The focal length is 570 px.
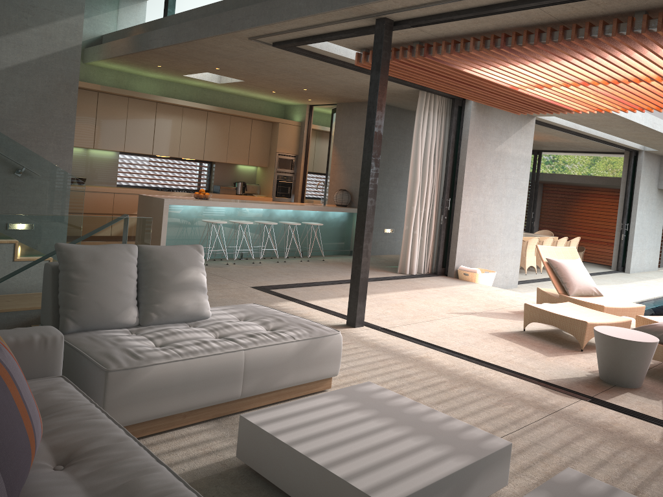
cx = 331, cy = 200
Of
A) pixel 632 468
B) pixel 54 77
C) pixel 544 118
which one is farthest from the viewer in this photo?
pixel 544 118

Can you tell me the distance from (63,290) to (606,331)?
4048 millimetres

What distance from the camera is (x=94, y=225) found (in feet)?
12.9

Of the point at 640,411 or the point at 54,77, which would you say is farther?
the point at 54,77

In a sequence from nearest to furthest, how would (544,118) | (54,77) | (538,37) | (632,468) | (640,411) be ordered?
(632,468), (640,411), (538,37), (54,77), (544,118)

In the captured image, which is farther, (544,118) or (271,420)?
(544,118)

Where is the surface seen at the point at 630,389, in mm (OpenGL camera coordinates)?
(2331, -1473, -4463)

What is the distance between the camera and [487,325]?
20.2 ft

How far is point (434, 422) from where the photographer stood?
2800 millimetres

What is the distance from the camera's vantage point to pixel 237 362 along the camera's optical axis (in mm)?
3169

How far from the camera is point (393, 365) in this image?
443 cm

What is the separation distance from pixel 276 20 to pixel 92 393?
425 cm

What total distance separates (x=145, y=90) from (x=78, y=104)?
1452 mm

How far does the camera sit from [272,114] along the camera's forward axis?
494 inches

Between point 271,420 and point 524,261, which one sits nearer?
point 271,420

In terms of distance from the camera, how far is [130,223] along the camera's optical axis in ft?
13.5

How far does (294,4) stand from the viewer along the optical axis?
18.7 feet

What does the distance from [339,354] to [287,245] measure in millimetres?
6228

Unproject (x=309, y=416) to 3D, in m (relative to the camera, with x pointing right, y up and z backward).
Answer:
(-0.10, -1.03, -2.73)

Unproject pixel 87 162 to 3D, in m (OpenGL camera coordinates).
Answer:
(-4.22, 0.65, -9.87)

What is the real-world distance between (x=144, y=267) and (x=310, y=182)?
10.2 metres

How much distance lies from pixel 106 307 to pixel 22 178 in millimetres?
2955

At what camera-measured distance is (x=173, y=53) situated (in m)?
8.05
